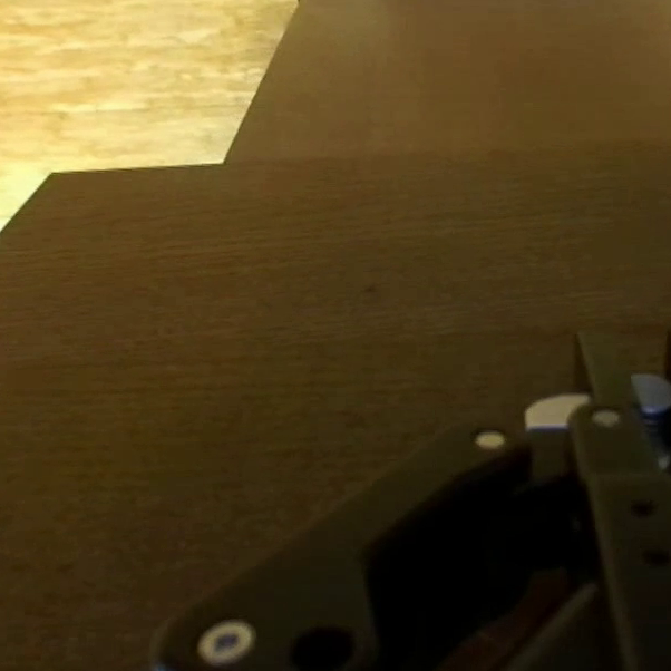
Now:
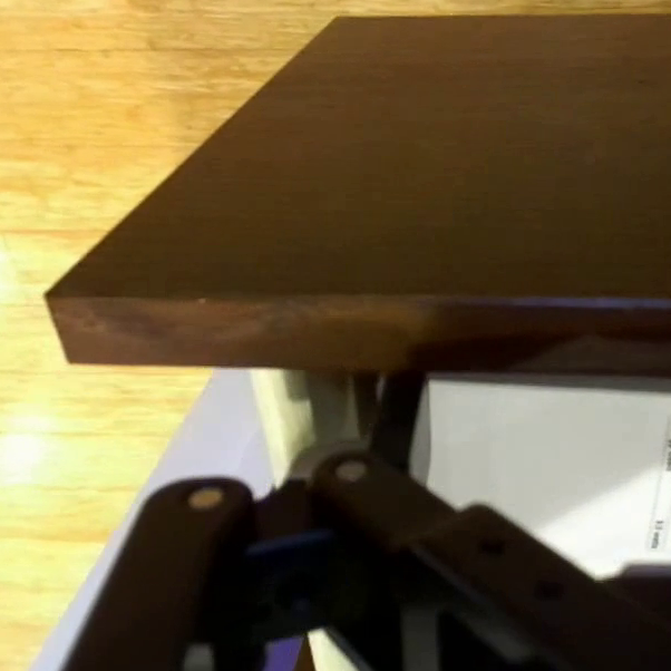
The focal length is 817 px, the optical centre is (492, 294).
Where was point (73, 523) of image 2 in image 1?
out of view
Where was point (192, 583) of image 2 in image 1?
on the gripper
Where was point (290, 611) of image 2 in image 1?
on the gripper
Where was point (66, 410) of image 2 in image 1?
out of view
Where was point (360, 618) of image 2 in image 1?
on the gripper
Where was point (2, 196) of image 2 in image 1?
out of view
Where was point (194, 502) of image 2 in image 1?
on the gripper
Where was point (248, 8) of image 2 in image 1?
out of view
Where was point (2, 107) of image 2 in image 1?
out of view
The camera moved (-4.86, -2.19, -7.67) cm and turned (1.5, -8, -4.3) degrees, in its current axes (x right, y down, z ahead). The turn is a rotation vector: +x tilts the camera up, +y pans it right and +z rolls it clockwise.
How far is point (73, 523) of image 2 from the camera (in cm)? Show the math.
Match in image 1: out of view, so can't triangulate
Depth by eye ≈ 158.6 cm
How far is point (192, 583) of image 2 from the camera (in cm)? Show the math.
Match in image 1: it moves with the camera, so can't triangulate
Depth by eye ≈ 9.2 cm
